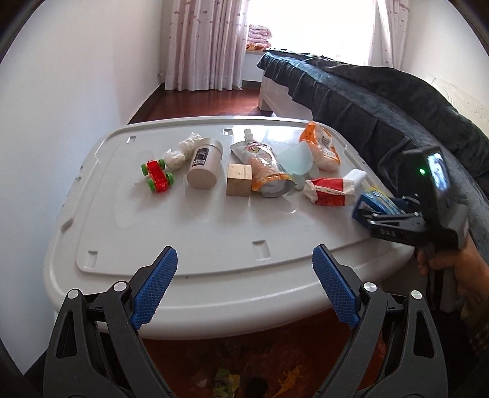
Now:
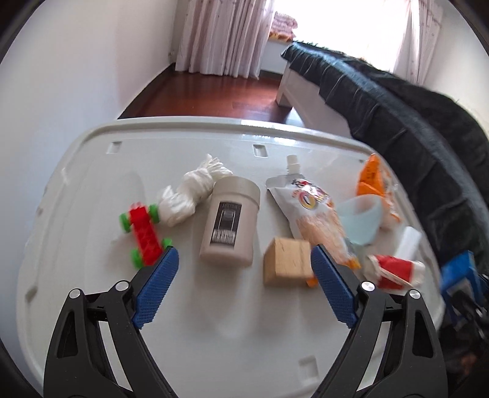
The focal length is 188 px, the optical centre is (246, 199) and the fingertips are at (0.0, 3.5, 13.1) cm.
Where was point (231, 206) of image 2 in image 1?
[203, 150]
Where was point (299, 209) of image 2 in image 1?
[248, 153]
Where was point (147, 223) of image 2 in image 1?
[158, 169]
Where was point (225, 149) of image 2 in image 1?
[205, 133]
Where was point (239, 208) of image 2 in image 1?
[208, 150]
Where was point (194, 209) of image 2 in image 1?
[184, 158]
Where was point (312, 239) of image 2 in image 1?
[254, 166]
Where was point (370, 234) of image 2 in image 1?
[306, 168]
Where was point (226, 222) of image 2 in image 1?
[200, 156]
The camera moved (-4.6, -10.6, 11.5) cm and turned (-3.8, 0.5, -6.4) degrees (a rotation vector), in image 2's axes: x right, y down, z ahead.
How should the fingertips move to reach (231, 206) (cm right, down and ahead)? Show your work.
Same point in image 1: (203, 150)
Lens distortion: small
With the camera's turn undone = (203, 150) rotated by (3.8, -0.5, 6.4) degrees = (207, 132)
Shift in y = 132 - 206 = -74 px
Pixels from centre = 132 - 199 = -67 px
Depth = (focal length * move down - pixels from centre * move ahead) / shift = (188 * (-10.6) - (-67) * 11.5) / (-74) = (-1992.8 - (-770.5)) / (-74) = -1222.3 / (-74) = 16.5 cm
Right of the camera = (x - centre x) * depth / focal length = (231 - 246) * 16.5 / 188 = -1.3 cm
Down from the camera = (y - centre y) * depth / focal length = (206 - 199) * 16.5 / 188 = 0.6 cm
Offset = (right, down, depth) - fingertips = (-1.3, 0.6, 16.5) - (0.0, 3.5, 13.1) = (-1.3, -2.9, 3.4) cm
Would the fingertips close on that exact spot? no
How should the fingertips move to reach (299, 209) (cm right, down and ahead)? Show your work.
Same point in image 1: (248, 153)
Lens distortion: small
With the camera's turn undone = (248, 153) rotated by (3.8, -0.5, 6.4) degrees = (252, 140)
Shift in y = 140 - 209 = -69 px
Pixels from centre = 140 - 199 = -59 px
Depth = (focal length * move down - pixels from centre * move ahead) / shift = (188 * (-10.6) - (-59) * 11.5) / (-69) = (-1992.8 - (-678.5)) / (-69) = -1314.3 / (-69) = 19.0 cm
Right of the camera: about 5.6 cm
Down from the camera: about 1.1 cm
Offset = (right, down, depth) - fingertips = (5.6, 1.1, 19.0) - (0.0, 3.5, 13.1) = (5.6, -2.4, 5.9) cm
Would the fingertips close on that exact spot? no
